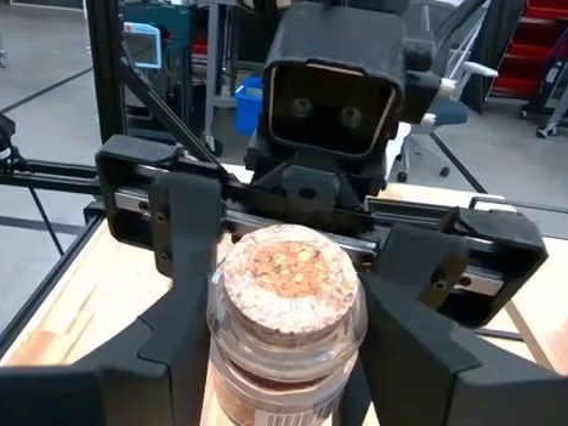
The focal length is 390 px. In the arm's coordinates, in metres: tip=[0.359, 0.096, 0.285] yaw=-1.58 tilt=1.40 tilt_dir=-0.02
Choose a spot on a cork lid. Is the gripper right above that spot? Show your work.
Cork lid: at (289, 272)
Spot straight below the gripper: (285, 288)
Offset right in the image ≈ -0.002 m
Offset up in the image ≈ -0.014 m, ignoring height (the point only appears above the landing spot because of the viewpoint)
Image right, in the arm's axes = (cos(yaw), sin(yaw)) = (cos(-1.58), sin(-1.58)) = (-0.009, -1.000)
Image up, in the arm's axes = (-sin(yaw), cos(yaw)) = (1.000, -0.009)
Move = offset right × image right + offset up × image up = -0.002 × (-0.009, -1.000) + (-0.014) × (1.000, -0.009) = (-0.014, 0.002) m
Target = tip + move = (0.359, 0.096) + (-0.014, 0.002) = (0.345, 0.098) m
Length of the move = √((-0.014)² + 0.002²) = 0.014 m
Lined up (within 0.02 m)? 0.014 < 0.02, so yes
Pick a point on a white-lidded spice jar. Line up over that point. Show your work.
White-lidded spice jar: at (287, 308)
Spot straight below the gripper: (285, 288)
Offset right in the image ≈ -0.003 m
Offset up in the image ≈ -0.023 m
Image right, in the arm's axes = (cos(yaw), sin(yaw)) = (cos(-1.58), sin(-1.58)) = (-0.009, -1.000)
Image up, in the arm's axes = (-sin(yaw), cos(yaw)) = (1.000, -0.009)
Move = offset right × image right + offset up × image up = -0.003 × (-0.009, -1.000) + (-0.023) × (1.000, -0.009) = (-0.023, 0.003) m
Target = tip + move = (0.359, 0.096) + (-0.023, 0.003) = (0.336, 0.099) m
Length of the move = √((-0.023)² + 0.003²) = 0.023 m
Lined up already (within 0.02 m)? 0.023 ≥ 0.02, so no
